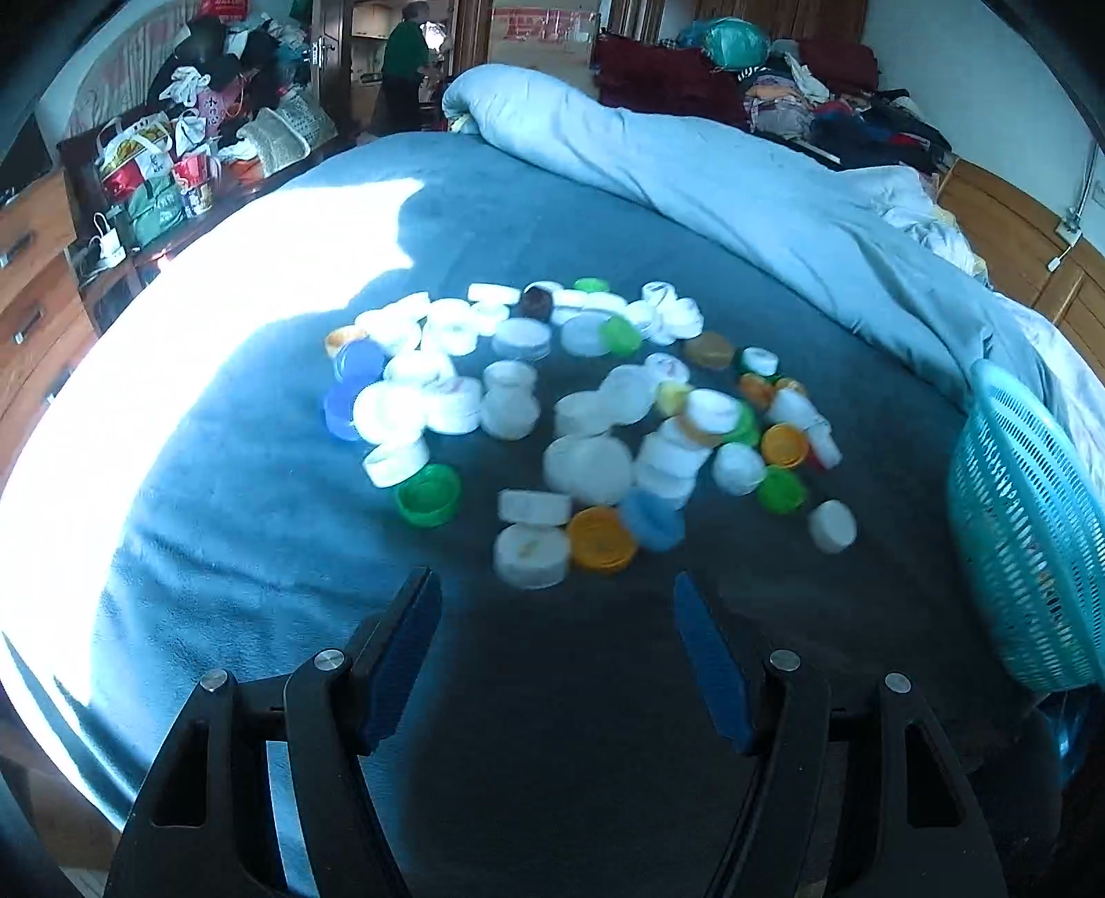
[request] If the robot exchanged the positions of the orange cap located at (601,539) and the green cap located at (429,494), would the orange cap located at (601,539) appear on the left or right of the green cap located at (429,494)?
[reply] left
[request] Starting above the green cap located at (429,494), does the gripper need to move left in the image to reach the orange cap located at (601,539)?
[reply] no
